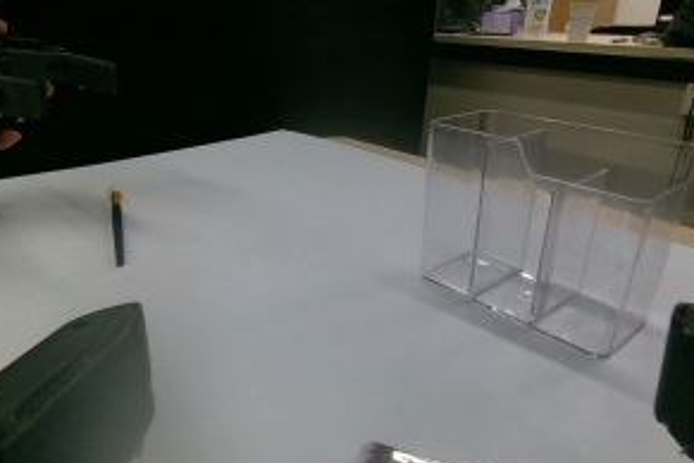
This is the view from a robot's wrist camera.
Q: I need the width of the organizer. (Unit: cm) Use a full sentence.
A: Width-wise, the organizer comes in at 13.0 cm.
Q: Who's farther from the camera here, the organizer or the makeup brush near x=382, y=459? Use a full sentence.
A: Between the organizer and the makeup brush near x=382, y=459, the greater distance from the camera belongs to the organizer.
